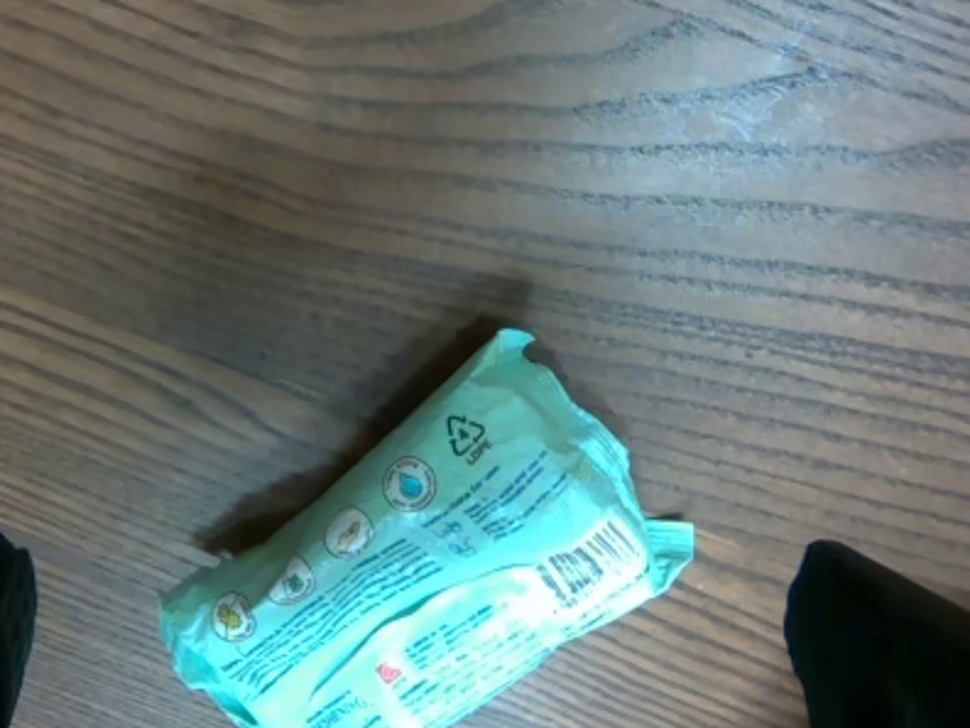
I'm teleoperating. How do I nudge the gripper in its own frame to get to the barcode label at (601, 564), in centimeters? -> right by 5.0, then down by 7.4, then forward by 7.7
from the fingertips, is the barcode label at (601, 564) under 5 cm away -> No
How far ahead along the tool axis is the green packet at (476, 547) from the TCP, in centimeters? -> 7.6
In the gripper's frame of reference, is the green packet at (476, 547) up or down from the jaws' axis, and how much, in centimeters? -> down by 6.8
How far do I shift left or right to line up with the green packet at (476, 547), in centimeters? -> right by 1.9
